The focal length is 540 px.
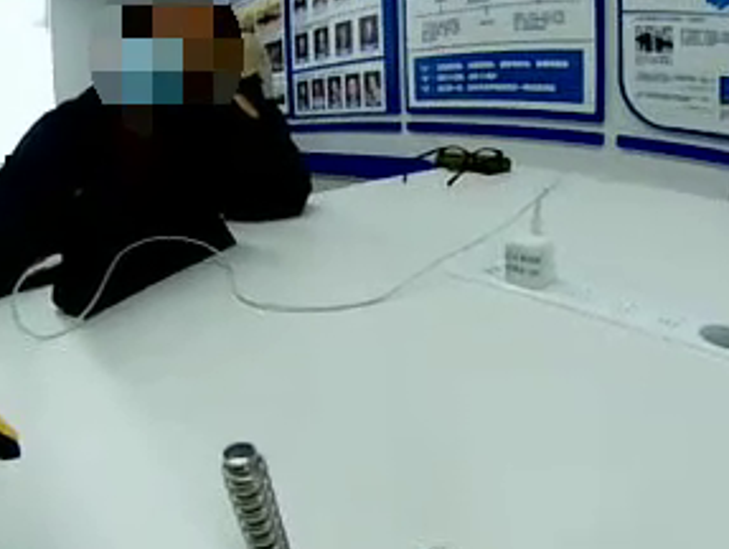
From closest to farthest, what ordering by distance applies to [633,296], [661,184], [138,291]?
[633,296] → [138,291] → [661,184]

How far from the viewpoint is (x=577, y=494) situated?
200mm

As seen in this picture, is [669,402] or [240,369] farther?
[240,369]

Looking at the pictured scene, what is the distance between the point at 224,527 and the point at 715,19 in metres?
2.17

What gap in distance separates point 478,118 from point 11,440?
2.68m

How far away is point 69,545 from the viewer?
0.630 feet

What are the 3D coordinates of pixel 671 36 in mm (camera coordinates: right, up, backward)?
(1151, 974, -1692)

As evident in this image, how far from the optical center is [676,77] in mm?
1733

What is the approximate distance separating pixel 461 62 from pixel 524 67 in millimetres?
390

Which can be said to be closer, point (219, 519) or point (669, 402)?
point (219, 519)

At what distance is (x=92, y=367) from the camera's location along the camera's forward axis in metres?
0.36

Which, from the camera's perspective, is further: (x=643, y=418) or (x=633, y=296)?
(x=633, y=296)

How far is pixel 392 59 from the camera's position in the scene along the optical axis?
292.2 cm

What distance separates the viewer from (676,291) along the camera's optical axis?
0.40m

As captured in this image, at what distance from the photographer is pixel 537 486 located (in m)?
0.21

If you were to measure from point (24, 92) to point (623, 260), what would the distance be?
4.71 metres

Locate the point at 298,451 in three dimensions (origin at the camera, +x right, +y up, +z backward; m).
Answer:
(-0.034, -0.086, -0.252)

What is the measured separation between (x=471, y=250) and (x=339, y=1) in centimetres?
312.3

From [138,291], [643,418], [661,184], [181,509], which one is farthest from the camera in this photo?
[661,184]

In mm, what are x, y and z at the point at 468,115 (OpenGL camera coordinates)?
(514, 826, -2632)

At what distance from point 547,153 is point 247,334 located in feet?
7.34

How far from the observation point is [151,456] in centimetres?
25.4

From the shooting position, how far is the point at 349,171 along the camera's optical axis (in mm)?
3552
